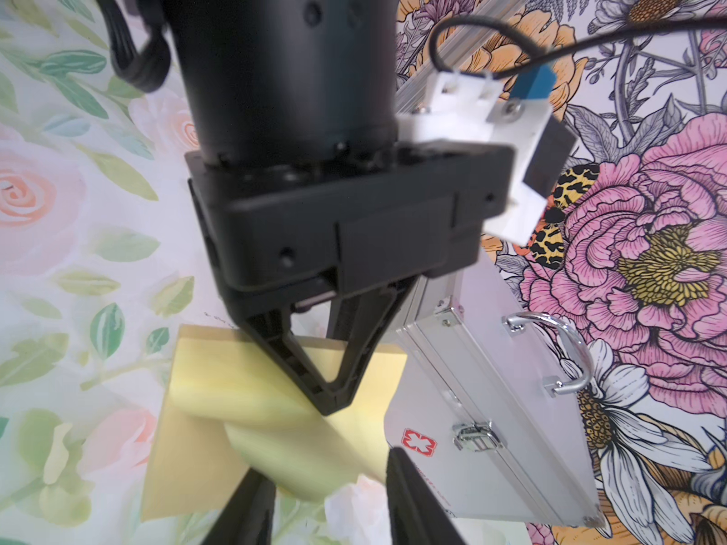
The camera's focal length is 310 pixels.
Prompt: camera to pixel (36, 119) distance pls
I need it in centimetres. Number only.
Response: 20.9

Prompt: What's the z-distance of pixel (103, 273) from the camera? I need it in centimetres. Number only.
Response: 20.4

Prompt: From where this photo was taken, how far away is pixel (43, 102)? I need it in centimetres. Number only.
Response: 21.7

